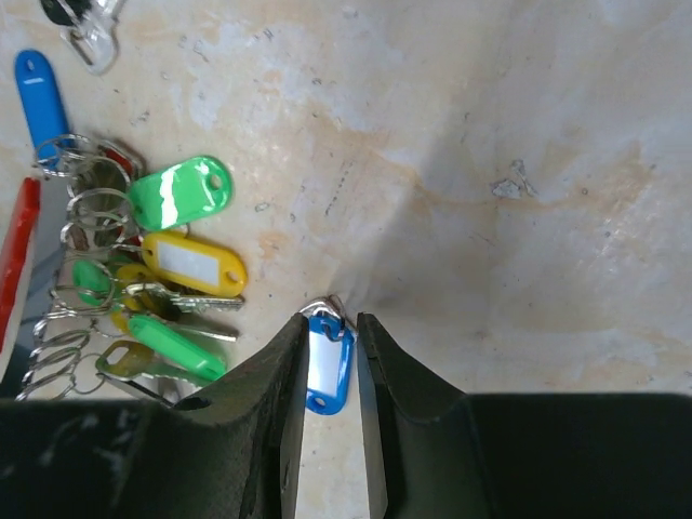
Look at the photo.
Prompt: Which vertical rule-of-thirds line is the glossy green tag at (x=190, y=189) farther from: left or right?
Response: right

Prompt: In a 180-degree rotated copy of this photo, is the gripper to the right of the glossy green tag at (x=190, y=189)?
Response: no

